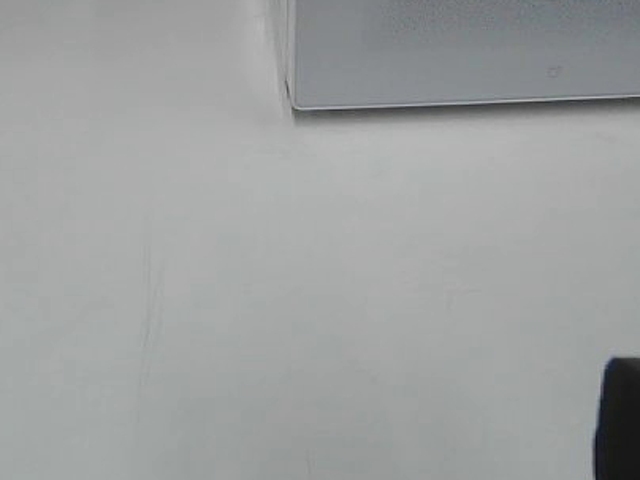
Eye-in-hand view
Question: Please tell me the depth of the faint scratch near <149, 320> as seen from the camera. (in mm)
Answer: 449

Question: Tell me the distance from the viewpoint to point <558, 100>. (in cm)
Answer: 56.9

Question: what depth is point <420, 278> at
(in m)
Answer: 0.474

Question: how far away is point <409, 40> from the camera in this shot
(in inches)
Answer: 20.3

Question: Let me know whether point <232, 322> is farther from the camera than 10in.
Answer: yes

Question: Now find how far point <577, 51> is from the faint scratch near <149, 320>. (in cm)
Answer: 33.5

